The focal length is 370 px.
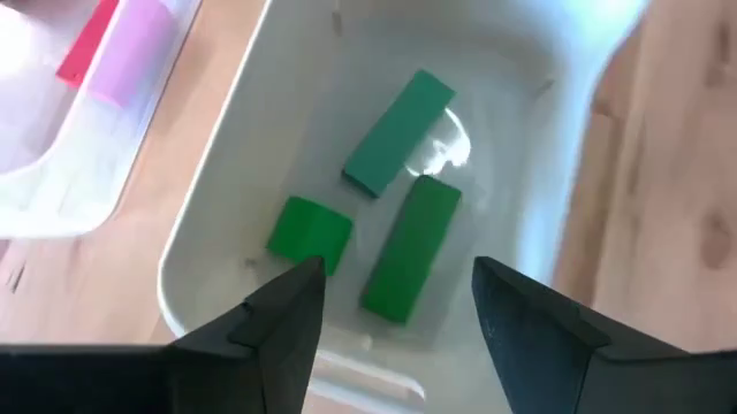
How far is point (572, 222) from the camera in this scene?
0.700ft

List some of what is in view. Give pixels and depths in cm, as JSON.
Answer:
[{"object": "long bar", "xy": [396, 133], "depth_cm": 20.0}, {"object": "short chunk", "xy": [308, 234], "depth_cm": 18.6}]

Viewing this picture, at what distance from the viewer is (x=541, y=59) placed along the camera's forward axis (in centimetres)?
21.1

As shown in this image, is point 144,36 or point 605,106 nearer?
point 144,36

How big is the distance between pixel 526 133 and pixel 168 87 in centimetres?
20.7

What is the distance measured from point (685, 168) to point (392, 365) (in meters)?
0.210

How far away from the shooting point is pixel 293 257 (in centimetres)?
18.6

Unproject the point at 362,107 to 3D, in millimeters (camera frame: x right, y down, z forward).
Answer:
(-5, -59, 214)

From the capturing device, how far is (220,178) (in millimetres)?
138

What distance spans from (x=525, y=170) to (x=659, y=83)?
0.113m

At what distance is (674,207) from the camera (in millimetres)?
218

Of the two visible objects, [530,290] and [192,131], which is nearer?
[530,290]

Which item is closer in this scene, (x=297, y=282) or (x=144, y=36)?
(x=297, y=282)

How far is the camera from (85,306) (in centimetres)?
19.0

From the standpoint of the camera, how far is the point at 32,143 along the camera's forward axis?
0.650ft

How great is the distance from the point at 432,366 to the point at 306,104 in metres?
0.158

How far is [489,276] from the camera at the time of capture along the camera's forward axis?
0.095 metres

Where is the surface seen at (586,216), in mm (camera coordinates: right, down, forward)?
(125, 4, 214)
